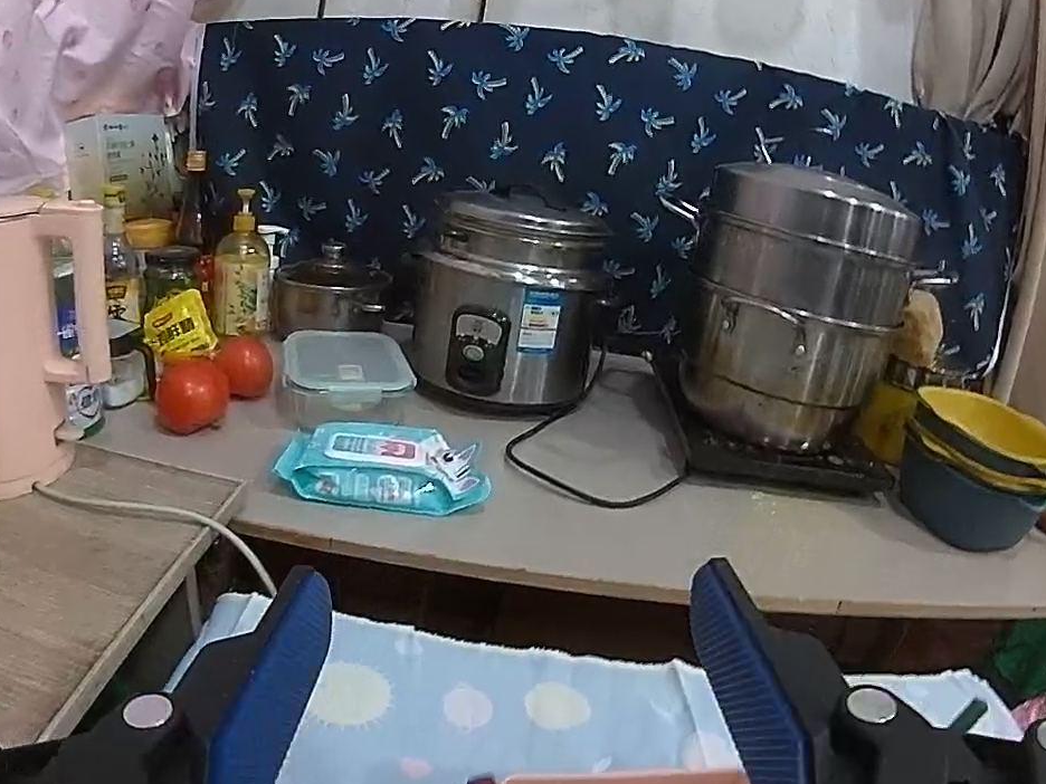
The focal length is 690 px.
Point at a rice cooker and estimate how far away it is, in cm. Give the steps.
Pixel: (517, 303)
Edge pixels: (492, 411), (520, 200)
Size in the image = √((520 - 492)² + (411 - 200)²) = 213 px
Actual size ≈ 26.4 cm
Depth = focal length · actual size / size in the image = 690 · 26.4 / 213 = 85.5 cm
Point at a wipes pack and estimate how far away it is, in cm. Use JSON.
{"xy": [383, 465], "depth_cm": 63.2}
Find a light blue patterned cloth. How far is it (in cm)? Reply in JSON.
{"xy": [395, 705], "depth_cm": 42.7}
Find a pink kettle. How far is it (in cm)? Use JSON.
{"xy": [3, 347], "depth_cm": 44.6}
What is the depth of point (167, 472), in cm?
57.5
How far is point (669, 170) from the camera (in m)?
1.024
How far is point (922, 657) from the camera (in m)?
0.746
